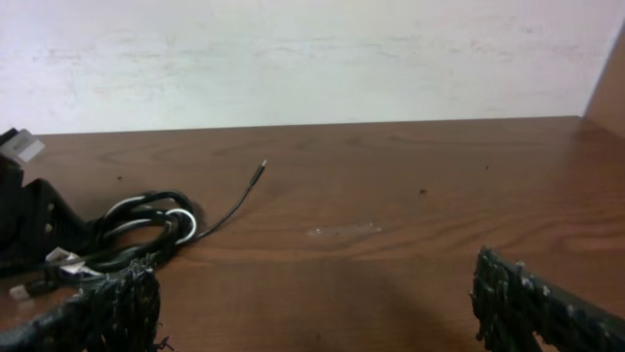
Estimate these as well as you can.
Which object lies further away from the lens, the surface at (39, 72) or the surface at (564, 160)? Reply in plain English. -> It's the surface at (39, 72).
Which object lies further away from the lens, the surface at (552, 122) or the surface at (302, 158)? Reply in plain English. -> It's the surface at (552, 122).
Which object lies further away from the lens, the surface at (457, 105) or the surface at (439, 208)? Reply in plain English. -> It's the surface at (457, 105).
